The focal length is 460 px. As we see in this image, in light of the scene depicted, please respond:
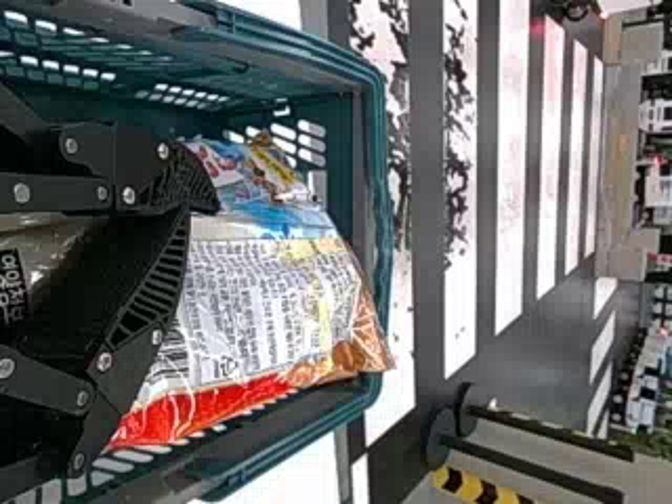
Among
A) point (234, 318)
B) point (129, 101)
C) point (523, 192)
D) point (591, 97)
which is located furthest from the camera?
point (591, 97)

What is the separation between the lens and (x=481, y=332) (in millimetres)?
2841

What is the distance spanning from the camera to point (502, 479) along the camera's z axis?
231.3cm

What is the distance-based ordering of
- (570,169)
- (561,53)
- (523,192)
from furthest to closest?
(570,169)
(561,53)
(523,192)

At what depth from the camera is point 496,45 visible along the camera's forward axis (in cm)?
264.6

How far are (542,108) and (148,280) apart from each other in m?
3.827

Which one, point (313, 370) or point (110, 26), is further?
point (313, 370)

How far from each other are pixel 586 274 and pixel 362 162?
19.709ft

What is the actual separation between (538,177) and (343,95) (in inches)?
141.79

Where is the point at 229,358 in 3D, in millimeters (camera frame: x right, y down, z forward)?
(-53, 53, 233)

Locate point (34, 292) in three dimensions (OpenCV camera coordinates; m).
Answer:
(-0.114, 0.016, 0.178)

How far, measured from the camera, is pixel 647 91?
7304mm

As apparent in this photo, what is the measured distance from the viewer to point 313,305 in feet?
0.862

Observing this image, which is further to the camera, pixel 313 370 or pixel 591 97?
pixel 591 97

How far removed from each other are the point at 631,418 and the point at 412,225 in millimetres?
8286

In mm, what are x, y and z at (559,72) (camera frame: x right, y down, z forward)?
(1907, -1535, 3752)

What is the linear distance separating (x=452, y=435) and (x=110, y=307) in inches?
104.18

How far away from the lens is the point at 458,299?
2527mm

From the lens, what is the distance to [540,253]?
3.737 m

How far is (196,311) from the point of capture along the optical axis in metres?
0.227

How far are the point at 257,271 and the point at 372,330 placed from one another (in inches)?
3.70

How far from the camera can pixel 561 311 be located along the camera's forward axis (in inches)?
177.15
